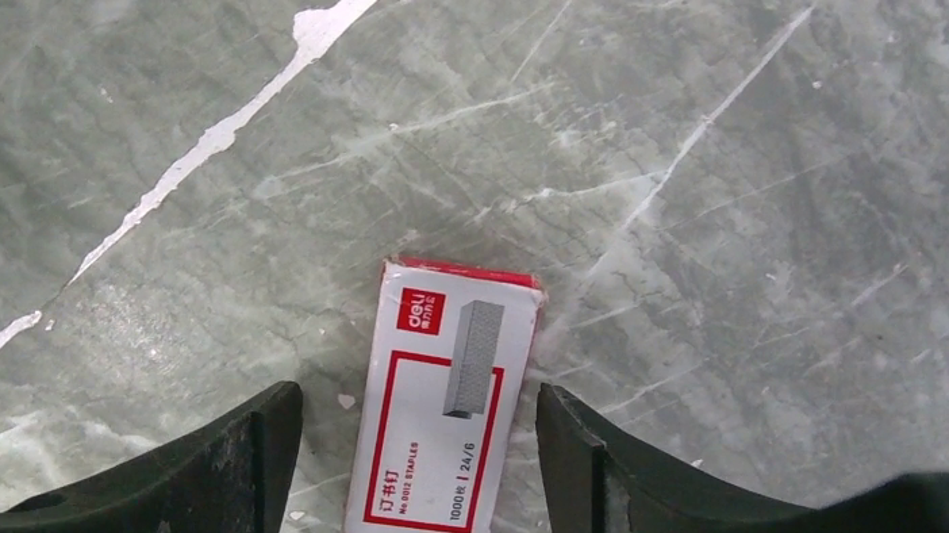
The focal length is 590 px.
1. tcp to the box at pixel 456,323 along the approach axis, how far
10 mm.
